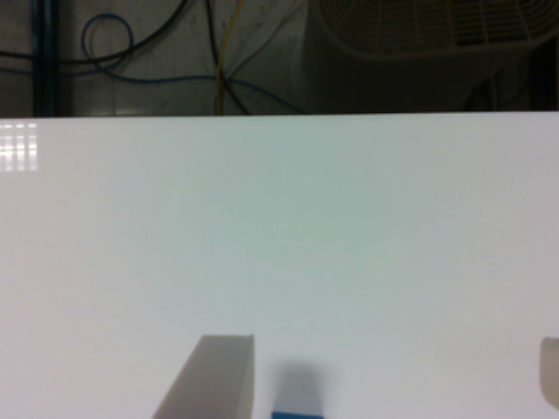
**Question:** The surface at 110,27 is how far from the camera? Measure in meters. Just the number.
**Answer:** 1.254

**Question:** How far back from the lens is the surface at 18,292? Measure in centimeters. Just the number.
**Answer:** 29.4

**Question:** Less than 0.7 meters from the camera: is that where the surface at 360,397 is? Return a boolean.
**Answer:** true

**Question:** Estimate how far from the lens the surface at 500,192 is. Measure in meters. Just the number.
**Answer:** 0.293

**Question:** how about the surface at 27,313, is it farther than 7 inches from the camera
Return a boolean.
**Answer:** true

